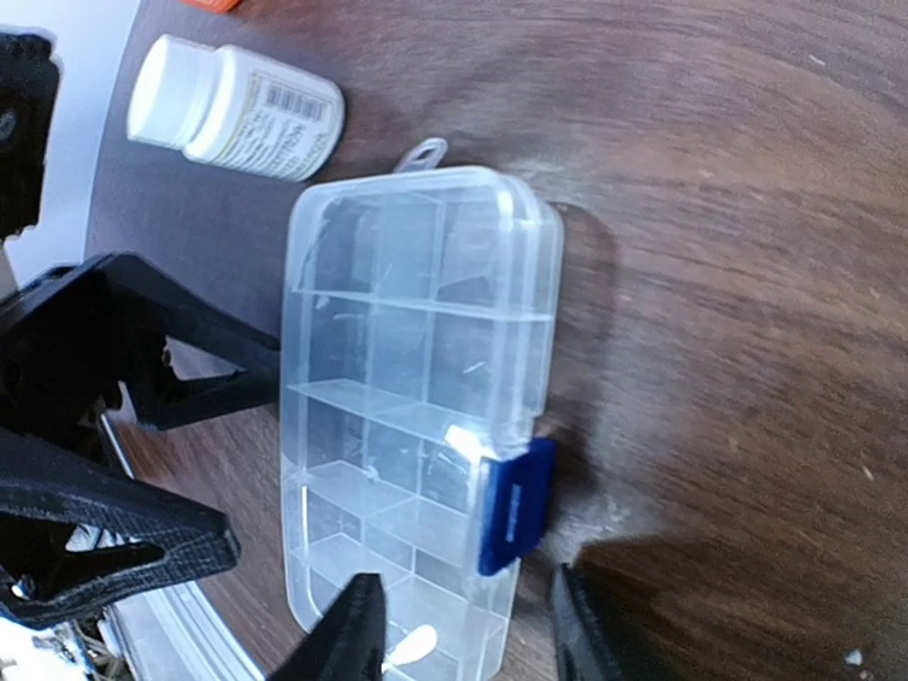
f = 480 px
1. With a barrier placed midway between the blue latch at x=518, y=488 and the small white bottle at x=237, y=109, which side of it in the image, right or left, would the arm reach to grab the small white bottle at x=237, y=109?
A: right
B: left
B
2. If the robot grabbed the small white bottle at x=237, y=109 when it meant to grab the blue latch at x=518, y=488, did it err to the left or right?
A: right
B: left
B
